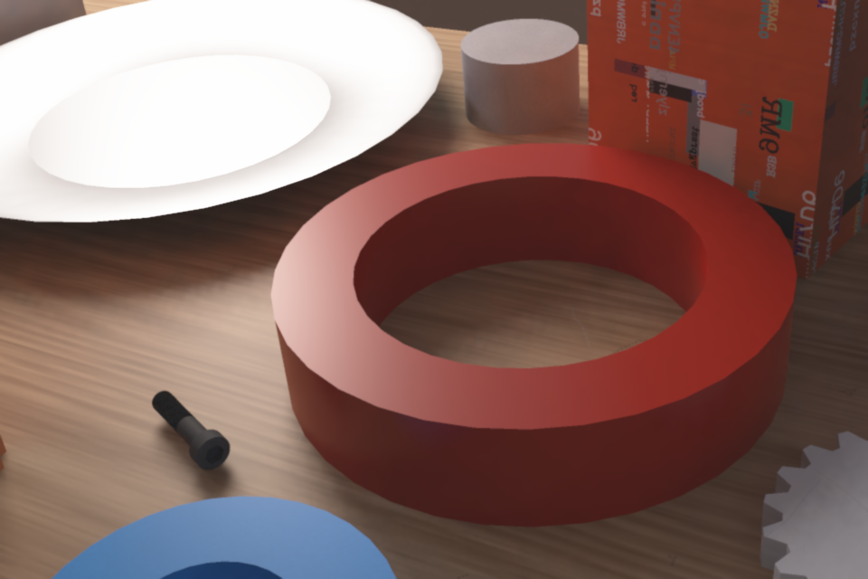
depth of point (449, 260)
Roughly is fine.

approximately 0.29 m

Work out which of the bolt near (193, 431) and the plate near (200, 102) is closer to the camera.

the bolt

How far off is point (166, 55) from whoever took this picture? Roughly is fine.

approximately 0.42 m

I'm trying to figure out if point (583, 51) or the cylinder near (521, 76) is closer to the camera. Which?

the cylinder near (521, 76)

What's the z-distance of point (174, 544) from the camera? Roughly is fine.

approximately 0.20 m

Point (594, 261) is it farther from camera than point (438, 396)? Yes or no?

yes

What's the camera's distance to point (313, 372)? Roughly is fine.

approximately 0.23 m

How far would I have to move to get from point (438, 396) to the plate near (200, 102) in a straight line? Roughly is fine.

approximately 0.21 m

